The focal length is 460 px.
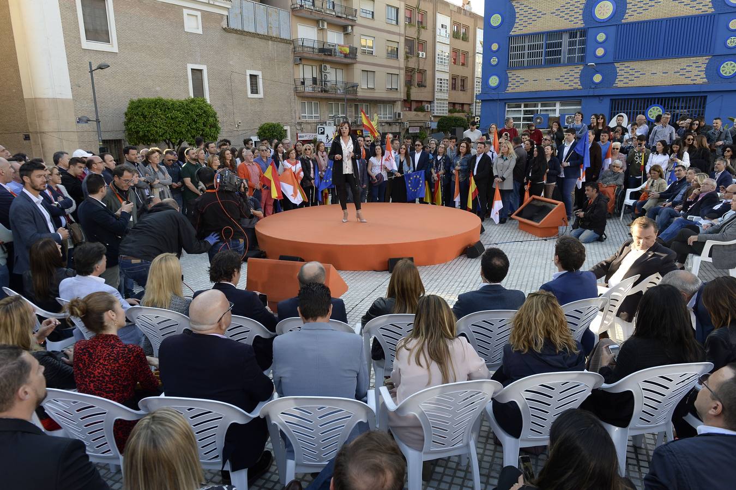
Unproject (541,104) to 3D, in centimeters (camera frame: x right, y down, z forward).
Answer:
(900, -733, 2397)

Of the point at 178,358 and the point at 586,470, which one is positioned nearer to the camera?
the point at 586,470

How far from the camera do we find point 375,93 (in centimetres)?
3897

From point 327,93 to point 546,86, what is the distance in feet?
55.5

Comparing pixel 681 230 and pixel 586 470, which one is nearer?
pixel 586 470

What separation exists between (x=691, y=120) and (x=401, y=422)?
13.0 metres

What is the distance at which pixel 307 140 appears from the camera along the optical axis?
32.5 m

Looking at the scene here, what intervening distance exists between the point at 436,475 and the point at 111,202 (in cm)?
516

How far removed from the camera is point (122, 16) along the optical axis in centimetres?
2284

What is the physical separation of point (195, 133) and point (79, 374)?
23812mm

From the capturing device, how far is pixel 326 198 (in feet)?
41.7

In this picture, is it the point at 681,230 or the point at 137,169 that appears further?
the point at 137,169

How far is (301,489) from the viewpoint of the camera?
1.97 m

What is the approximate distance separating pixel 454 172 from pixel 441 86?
122 feet

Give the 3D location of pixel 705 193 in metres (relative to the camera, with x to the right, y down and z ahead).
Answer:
(5.13, -0.78, 7.01)

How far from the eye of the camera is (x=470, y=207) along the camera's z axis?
1041cm

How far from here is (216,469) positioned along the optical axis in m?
2.54

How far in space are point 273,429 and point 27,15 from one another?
24168 mm

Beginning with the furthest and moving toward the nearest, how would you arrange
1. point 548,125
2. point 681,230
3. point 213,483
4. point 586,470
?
1. point 548,125
2. point 681,230
3. point 213,483
4. point 586,470

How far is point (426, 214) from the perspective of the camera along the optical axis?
9.30 m

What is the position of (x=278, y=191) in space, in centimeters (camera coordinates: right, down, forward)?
(-190, -112, 975)

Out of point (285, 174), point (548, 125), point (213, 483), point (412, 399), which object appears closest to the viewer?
point (412, 399)

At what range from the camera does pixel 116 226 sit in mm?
5191
